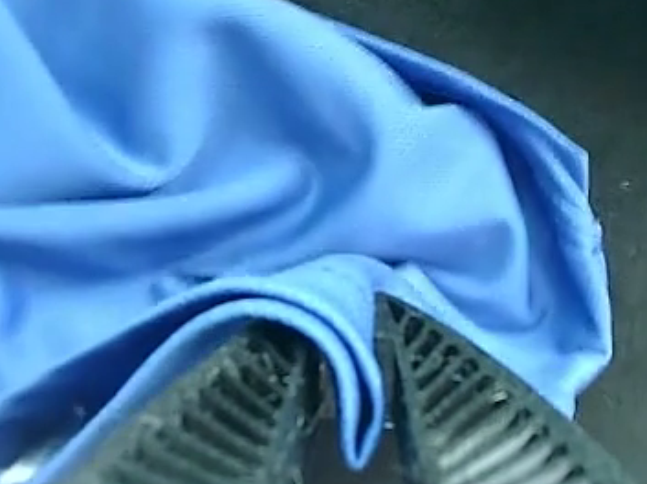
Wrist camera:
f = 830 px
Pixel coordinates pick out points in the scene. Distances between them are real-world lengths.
A straight line from point (394, 360) to point (633, 332) would be 0.130 m long.
The range from the camera to point (88, 237) is 0.171 m.
Point (585, 66) appears at a camera distance of 0.217 m.
The estimated depth of point (248, 116) from the camera is 0.172 m.
